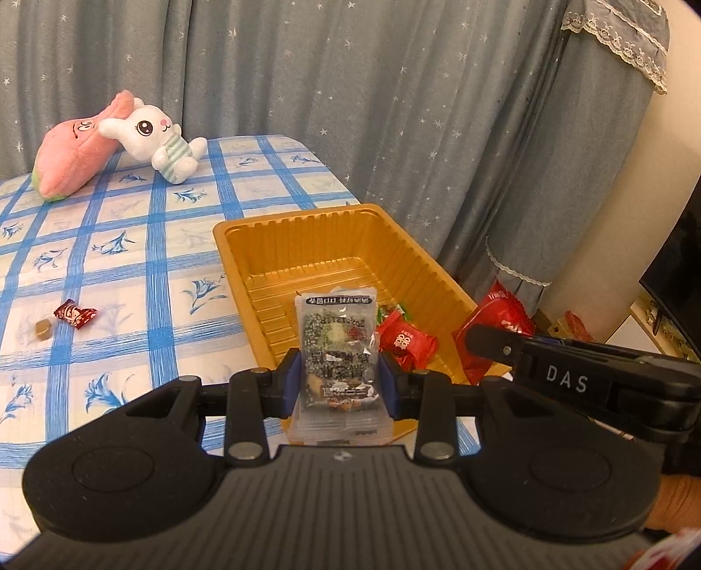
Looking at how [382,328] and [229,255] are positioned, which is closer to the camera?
[229,255]

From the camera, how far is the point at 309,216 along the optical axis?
0.38 metres

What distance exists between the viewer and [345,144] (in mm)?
896

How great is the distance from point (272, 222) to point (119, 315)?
0.671 ft

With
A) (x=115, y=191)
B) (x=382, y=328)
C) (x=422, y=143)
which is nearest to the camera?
(x=382, y=328)

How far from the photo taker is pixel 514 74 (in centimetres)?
90.5

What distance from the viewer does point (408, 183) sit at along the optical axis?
3.802ft

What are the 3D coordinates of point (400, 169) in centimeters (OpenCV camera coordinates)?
(21.1, -39.0, 112.4)

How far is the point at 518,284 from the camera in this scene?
123.2 cm

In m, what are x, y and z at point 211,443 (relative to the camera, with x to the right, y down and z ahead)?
(-0.105, 0.134, 0.226)

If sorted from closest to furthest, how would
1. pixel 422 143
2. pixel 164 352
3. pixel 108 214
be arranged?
pixel 164 352
pixel 108 214
pixel 422 143

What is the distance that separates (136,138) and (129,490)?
528mm

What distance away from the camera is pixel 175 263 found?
0.37m

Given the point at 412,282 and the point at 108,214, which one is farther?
the point at 108,214

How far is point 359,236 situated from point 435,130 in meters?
0.80

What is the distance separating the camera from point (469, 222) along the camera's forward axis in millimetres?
1358

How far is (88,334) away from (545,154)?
50.88 inches

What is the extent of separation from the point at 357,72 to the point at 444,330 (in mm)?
738

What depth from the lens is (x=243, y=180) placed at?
21.63 inches

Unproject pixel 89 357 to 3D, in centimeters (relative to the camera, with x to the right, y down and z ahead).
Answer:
(-25.3, 7.9, 25.0)

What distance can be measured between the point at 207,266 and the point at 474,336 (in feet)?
1.04

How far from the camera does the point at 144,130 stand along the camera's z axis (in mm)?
411

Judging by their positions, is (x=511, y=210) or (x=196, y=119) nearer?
(x=196, y=119)
